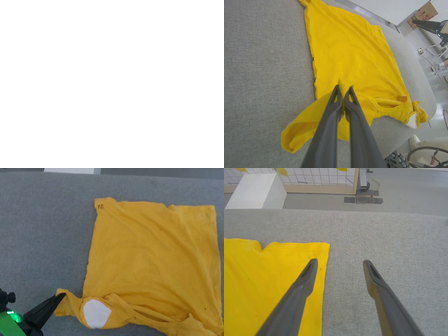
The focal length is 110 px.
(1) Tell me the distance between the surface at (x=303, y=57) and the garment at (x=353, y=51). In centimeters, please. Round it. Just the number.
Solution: 13
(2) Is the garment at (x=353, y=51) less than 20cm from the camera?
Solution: No.
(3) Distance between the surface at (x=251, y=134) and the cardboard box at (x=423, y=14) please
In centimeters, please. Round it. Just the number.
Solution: 308
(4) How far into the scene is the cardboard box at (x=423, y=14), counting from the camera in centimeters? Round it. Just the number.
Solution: 210
